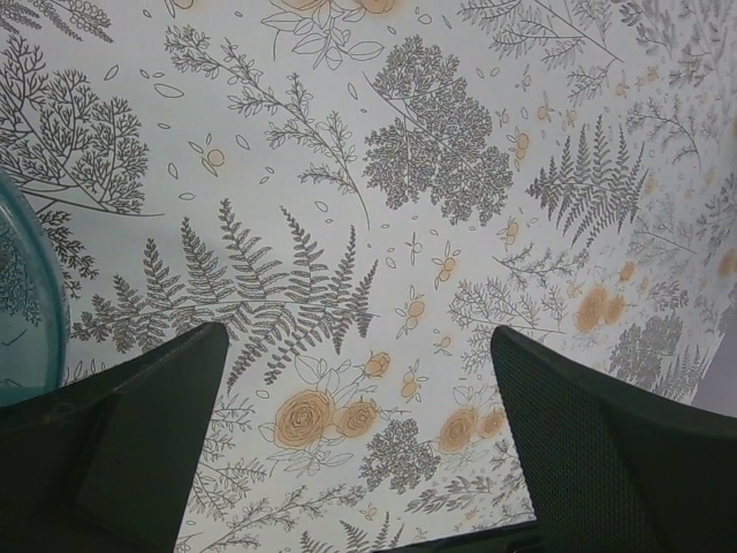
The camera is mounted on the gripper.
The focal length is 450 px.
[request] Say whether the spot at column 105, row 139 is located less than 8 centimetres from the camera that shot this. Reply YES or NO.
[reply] NO
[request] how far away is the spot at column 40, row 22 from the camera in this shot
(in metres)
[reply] 0.156 metres
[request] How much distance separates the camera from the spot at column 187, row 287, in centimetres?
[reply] 21.2 centimetres
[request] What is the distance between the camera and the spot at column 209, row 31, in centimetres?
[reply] 18.4 centimetres
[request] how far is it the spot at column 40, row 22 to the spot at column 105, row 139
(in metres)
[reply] 0.042 metres
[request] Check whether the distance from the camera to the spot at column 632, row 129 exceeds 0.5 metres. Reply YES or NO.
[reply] NO
